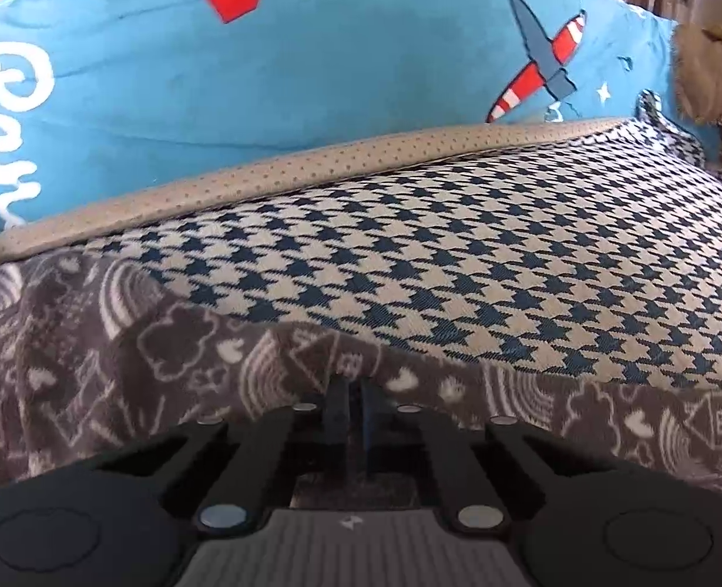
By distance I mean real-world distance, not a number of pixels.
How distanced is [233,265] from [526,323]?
15.0 cm

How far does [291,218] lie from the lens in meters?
0.26

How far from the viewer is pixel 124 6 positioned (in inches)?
8.43

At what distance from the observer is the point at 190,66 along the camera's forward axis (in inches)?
9.82

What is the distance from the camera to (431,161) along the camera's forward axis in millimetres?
330

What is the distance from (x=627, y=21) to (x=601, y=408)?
0.52m

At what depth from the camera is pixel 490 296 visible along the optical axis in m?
0.21

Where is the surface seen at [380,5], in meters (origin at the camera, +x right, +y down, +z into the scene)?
(0.017, -0.227, 0.291)

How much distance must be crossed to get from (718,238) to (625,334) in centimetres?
18.8

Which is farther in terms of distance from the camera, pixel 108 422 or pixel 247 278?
pixel 247 278

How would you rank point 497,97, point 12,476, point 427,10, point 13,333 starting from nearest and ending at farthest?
point 12,476 < point 13,333 < point 427,10 < point 497,97

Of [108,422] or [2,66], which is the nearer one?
[108,422]

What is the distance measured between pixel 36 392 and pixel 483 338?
0.635ft

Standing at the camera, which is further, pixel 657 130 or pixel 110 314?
pixel 657 130

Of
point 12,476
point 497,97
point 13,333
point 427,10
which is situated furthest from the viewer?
point 497,97

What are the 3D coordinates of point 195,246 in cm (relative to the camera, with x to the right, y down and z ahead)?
(-9.2, -2.6, 23.0)

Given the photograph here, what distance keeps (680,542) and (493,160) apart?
338 millimetres

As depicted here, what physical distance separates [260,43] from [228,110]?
5.4cm

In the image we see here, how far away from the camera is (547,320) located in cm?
20.3

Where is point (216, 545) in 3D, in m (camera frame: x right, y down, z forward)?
(-0.019, 0.034, 0.049)

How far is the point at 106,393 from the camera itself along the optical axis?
0.14 m

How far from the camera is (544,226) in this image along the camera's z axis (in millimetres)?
263

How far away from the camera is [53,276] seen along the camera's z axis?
0.17 meters
